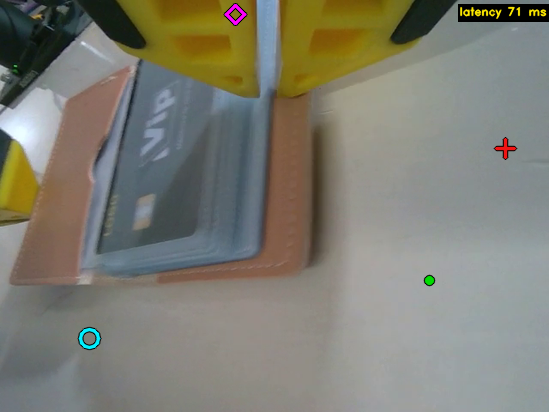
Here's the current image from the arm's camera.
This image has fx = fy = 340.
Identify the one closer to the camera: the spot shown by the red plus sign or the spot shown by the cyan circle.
the spot shown by the red plus sign
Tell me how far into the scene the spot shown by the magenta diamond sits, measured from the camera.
5.4 cm
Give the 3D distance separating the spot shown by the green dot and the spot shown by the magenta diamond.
5.8 cm
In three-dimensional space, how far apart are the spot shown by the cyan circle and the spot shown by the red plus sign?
14.9 cm
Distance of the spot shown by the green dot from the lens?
6.3 cm
